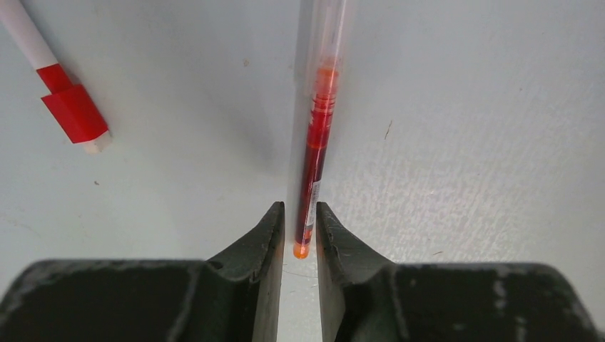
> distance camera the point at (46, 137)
0.157 metres
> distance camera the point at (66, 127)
0.137 metres
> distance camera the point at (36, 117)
0.151 metres
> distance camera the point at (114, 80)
0.137 metres
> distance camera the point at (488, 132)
0.137 metres
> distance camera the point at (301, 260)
0.197 metres
